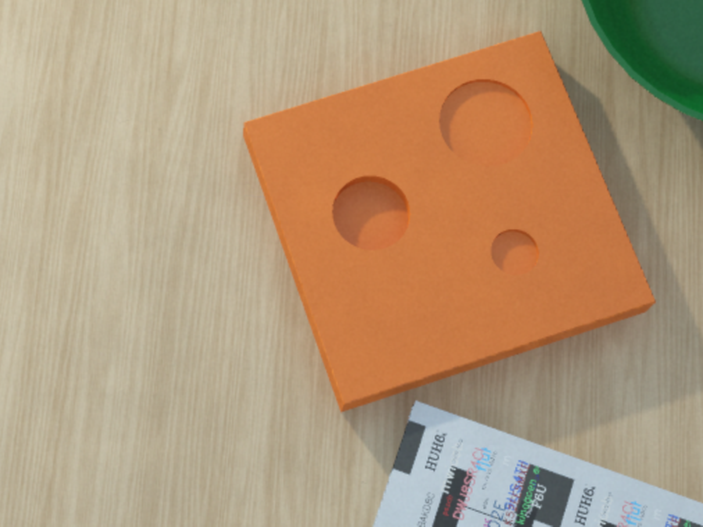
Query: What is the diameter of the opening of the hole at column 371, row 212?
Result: Roughly 0.03 m.
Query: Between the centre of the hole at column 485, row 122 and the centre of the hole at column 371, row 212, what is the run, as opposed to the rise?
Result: Roughly 0.07 m.
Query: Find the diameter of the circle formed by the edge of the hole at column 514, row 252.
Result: Roughly 0.02 m.
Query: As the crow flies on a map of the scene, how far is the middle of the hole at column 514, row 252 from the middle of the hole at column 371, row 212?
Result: Roughly 0.06 m.
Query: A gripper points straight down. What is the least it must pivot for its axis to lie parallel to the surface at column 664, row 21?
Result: Roughly 88 degrees.
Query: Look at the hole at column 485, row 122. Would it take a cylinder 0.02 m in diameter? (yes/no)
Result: Yes.
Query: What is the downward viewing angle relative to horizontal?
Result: Roughly 74 degrees.
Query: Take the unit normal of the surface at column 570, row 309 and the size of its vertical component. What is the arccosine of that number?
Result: Roughly 0 degrees.
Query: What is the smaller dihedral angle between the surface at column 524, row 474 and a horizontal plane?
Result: Roughly 0 degrees.
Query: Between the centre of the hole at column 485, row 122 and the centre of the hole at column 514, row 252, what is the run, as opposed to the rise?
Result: Roughly 0.06 m.
